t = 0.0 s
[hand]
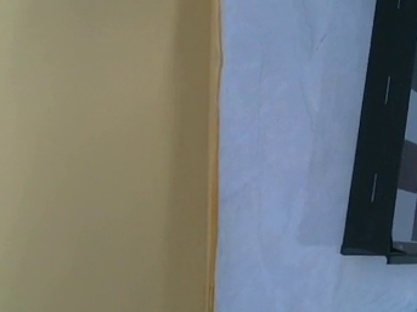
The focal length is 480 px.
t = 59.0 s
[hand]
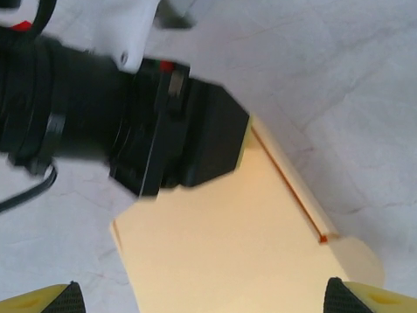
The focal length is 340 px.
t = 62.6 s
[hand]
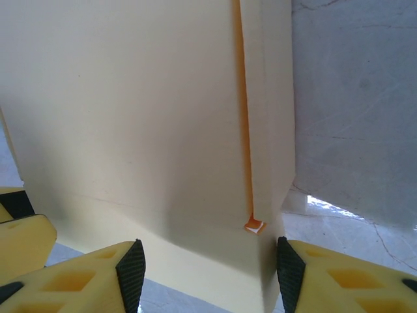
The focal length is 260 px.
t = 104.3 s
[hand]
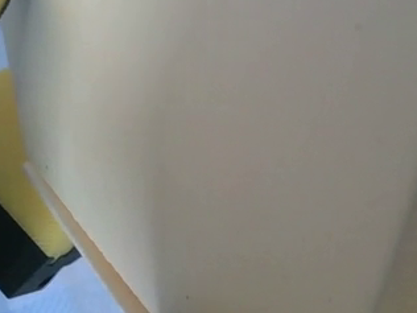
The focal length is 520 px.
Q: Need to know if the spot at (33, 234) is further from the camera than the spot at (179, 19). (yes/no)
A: yes
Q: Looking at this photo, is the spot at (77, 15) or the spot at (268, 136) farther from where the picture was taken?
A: the spot at (77, 15)
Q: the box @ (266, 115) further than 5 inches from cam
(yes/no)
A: no
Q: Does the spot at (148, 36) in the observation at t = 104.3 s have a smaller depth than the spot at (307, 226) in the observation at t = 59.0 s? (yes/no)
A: yes
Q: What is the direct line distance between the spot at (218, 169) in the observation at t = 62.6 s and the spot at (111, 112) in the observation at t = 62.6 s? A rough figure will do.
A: roughly 2 inches
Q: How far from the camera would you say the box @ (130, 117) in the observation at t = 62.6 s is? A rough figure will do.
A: roughly 4 inches
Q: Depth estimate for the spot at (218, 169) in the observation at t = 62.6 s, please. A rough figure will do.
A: roughly 3 inches
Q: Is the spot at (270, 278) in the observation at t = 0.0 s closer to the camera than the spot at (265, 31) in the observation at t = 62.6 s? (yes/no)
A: no
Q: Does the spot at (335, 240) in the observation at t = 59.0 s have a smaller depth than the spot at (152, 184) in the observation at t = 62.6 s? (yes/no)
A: no
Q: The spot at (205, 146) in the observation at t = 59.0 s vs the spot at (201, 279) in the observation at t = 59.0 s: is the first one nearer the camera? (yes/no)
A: yes
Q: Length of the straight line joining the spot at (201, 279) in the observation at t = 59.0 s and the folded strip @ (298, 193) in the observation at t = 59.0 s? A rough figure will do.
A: roughly 3 inches
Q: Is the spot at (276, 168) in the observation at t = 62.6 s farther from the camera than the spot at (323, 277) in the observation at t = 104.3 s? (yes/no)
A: yes
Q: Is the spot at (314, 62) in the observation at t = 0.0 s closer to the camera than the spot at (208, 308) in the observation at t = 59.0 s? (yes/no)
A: no
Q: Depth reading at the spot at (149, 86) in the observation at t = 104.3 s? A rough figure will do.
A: roughly 3 inches
